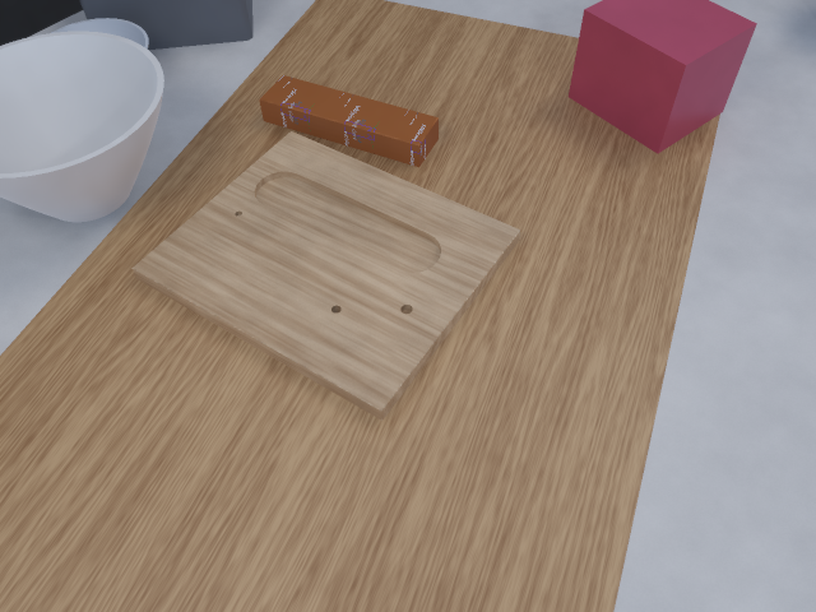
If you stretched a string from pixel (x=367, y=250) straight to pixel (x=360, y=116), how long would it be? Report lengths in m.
0.12 m
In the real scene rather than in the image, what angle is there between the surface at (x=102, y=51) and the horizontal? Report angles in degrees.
67 degrees
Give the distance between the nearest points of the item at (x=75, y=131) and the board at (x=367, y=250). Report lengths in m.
0.04 m
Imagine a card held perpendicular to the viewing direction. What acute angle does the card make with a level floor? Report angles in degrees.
38 degrees
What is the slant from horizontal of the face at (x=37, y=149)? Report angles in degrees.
58 degrees
